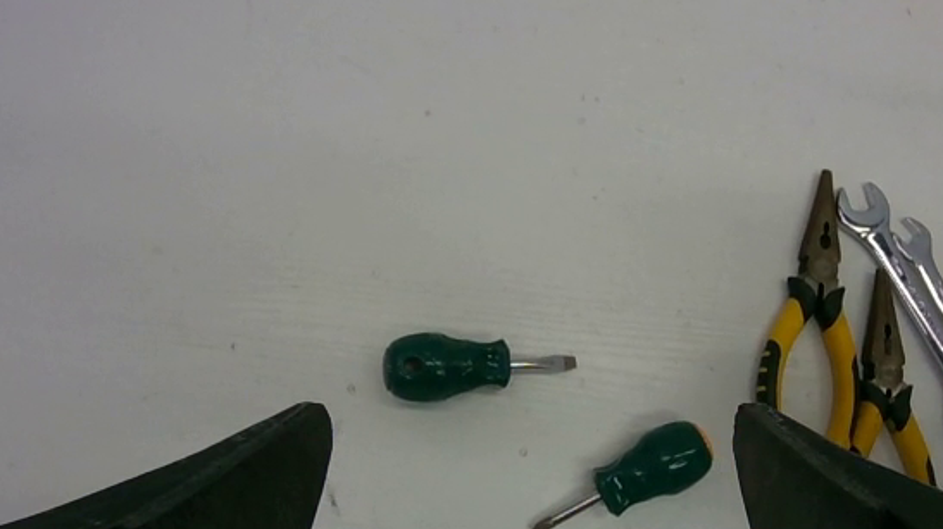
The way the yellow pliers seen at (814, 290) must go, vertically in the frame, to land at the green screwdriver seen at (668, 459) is down.
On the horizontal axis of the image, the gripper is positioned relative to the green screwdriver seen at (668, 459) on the left.
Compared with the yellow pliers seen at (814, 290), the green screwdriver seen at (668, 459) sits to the left in the photo.
